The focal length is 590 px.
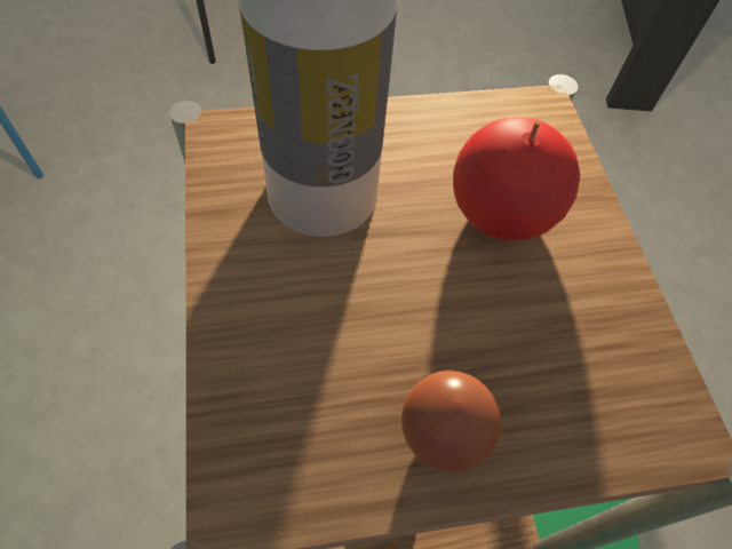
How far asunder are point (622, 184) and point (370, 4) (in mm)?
2172

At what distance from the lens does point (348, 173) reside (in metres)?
0.268

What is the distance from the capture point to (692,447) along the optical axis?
0.845 ft

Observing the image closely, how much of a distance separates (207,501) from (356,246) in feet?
0.454

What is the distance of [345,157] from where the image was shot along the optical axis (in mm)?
258

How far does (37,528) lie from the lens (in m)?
1.463

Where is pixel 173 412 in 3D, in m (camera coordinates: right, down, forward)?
(-0.534, 0.382, 1.631)

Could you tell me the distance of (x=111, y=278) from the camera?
1.840 meters

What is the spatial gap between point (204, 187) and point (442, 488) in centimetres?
19.6

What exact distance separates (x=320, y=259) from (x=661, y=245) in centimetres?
200.3

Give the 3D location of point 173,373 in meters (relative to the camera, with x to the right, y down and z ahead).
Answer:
(-0.553, 0.284, 1.690)

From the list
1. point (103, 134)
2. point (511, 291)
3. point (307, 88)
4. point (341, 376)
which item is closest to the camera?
point (307, 88)

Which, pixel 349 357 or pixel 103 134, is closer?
pixel 349 357

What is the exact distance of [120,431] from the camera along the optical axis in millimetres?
1597

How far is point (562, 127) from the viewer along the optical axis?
0.356 meters

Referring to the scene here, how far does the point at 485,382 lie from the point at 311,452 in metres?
0.084

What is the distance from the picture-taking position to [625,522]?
342 millimetres

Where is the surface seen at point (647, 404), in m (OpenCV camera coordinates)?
(0.128, 0.059, 0.267)

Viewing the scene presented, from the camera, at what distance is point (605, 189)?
332mm

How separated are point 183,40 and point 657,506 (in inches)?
100.73

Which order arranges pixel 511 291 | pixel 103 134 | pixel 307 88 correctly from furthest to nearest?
pixel 103 134 > pixel 511 291 > pixel 307 88

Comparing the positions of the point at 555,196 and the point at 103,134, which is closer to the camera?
the point at 555,196
